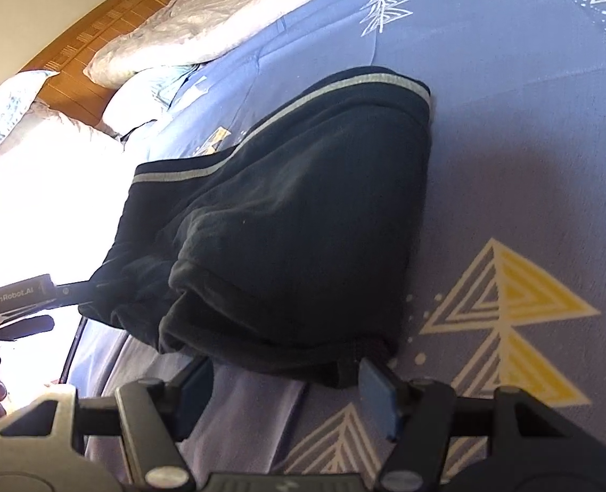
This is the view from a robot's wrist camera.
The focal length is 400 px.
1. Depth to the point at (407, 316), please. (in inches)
8.1
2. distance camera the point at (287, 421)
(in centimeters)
21.4
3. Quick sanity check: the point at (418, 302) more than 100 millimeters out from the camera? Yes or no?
yes
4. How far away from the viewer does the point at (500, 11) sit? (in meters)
0.334
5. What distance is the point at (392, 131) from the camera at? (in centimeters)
23.6
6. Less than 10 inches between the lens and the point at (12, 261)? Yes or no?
no
